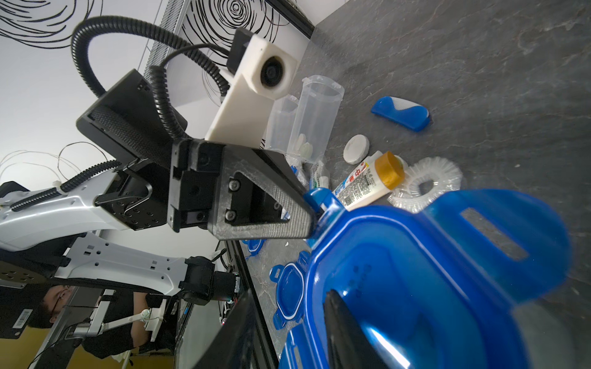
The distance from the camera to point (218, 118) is one hundred fifty-seven millimetres.
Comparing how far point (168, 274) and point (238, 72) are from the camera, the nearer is point (238, 72).
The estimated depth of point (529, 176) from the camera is one hundred sixty-four millimetres.
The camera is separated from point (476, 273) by sixty-three millimetres.
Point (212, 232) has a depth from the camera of one hundred forty-six millimetres.
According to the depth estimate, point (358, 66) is four hundred eight millimetres from the camera.
